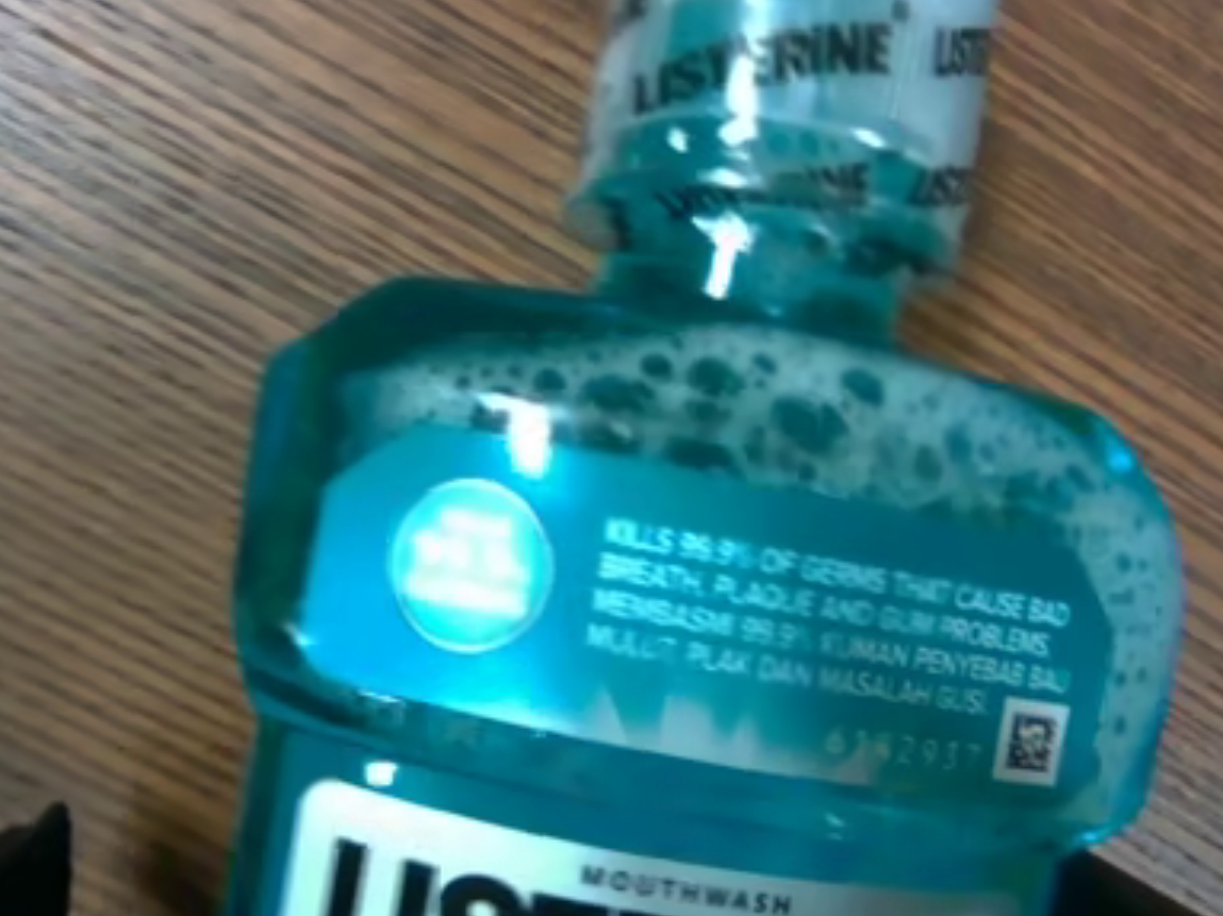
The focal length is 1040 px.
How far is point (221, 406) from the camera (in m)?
0.107
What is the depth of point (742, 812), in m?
0.072
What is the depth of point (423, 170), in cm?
10.7
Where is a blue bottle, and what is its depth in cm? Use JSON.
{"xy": [710, 582], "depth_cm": 7.0}
